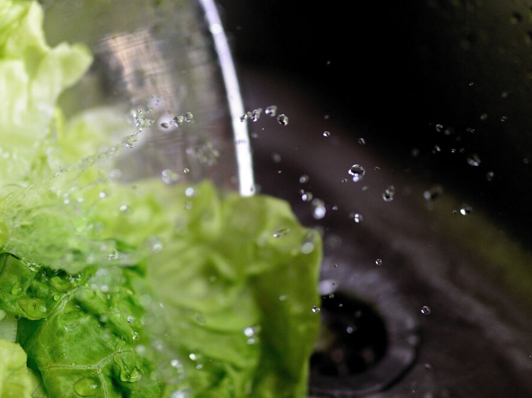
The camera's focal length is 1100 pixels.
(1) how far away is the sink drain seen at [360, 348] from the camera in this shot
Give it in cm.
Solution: roughly 55.9 cm
